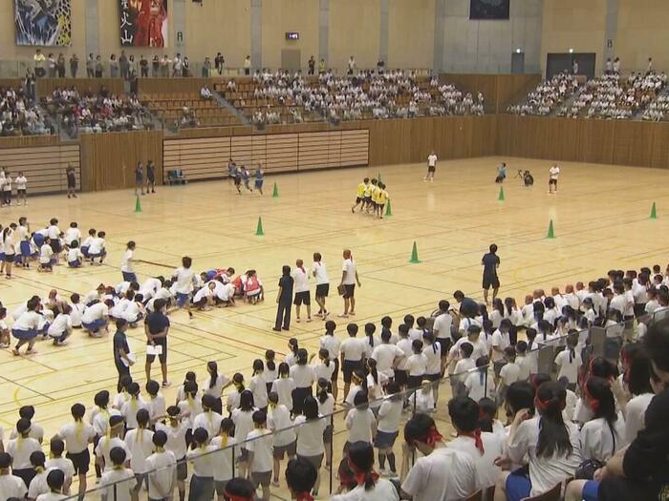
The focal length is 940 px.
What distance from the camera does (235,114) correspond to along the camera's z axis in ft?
170

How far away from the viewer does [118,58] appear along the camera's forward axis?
49.2 m

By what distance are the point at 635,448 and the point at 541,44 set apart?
66167 mm

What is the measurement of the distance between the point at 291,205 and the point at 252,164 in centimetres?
1185

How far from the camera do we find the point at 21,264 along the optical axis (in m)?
26.7

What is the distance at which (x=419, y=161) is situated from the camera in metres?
59.9

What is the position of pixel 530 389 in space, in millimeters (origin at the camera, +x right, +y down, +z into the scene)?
(1710, 1216, 8235)

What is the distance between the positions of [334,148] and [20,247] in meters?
30.8

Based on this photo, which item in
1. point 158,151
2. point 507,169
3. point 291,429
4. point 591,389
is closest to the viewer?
point 591,389

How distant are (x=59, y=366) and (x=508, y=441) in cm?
1225

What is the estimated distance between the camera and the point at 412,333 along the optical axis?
1547cm

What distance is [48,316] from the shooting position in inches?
775

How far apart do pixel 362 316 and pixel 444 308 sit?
569 cm

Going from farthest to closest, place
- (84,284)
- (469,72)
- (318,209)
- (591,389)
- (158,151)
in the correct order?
(469,72), (158,151), (318,209), (84,284), (591,389)

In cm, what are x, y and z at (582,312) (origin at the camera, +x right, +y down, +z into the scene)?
(459, 115, 1755)

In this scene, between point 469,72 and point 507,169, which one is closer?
point 507,169

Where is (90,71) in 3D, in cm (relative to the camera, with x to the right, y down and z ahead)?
(-1234, -909, 4694)

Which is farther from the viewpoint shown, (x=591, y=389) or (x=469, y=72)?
(x=469, y=72)

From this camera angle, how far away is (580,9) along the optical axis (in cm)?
6531

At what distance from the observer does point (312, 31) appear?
198ft

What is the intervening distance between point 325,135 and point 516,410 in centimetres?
4715

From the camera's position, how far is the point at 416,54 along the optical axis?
67206 millimetres
